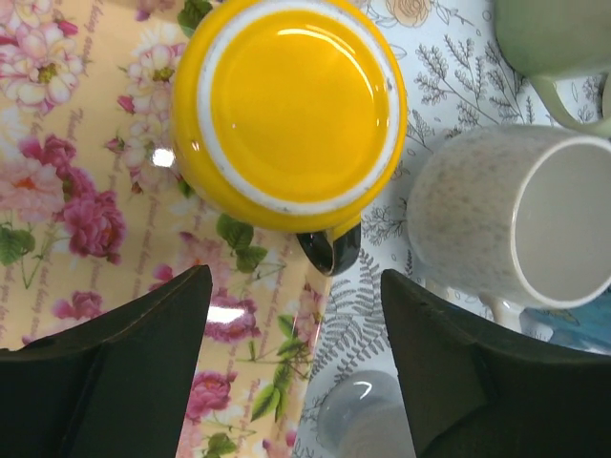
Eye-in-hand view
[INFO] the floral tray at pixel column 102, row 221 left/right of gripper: left
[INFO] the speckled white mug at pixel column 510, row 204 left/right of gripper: right
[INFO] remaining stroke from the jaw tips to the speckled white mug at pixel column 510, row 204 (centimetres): 2.7
